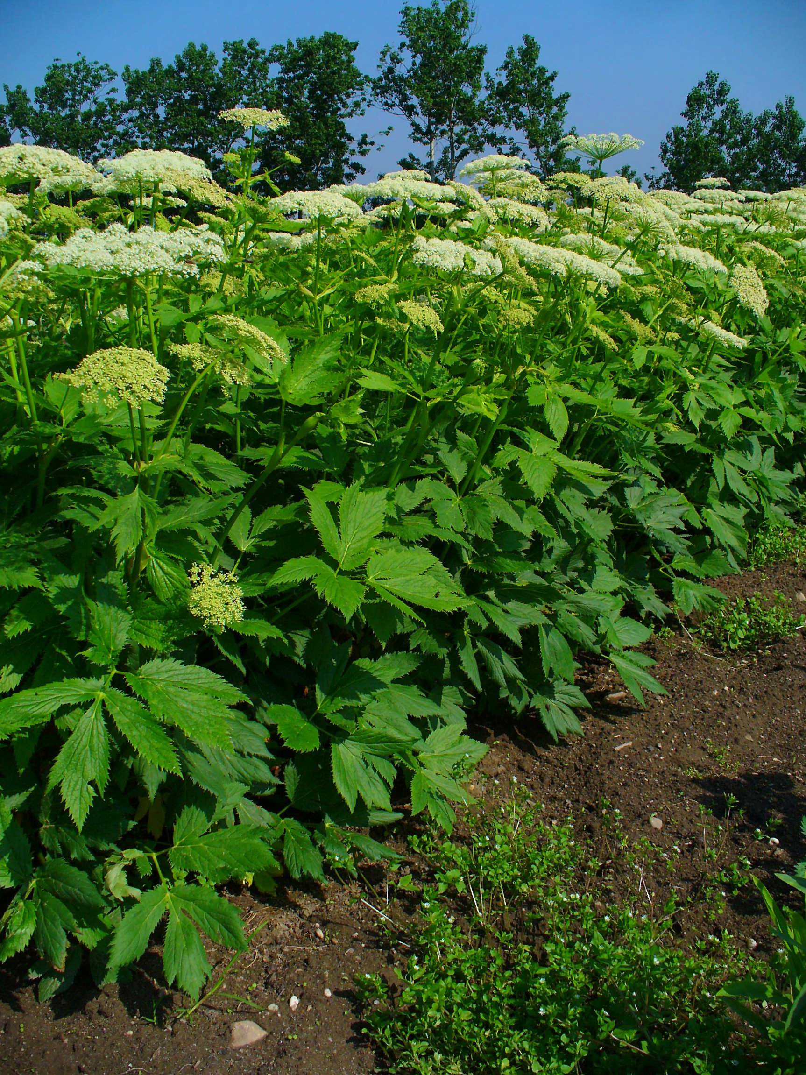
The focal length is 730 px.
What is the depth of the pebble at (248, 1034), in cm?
218.4
